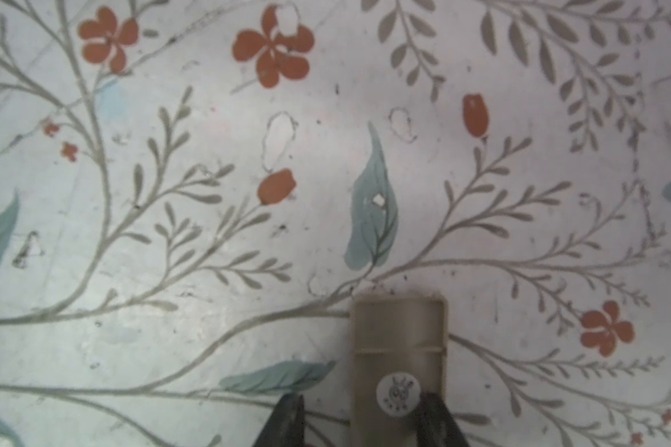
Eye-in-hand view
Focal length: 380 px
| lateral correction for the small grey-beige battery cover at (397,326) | right |
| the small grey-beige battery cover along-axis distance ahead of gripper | 10 millimetres |
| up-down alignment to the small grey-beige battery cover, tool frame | up 17 millimetres |
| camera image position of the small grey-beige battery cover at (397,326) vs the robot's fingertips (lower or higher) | higher |
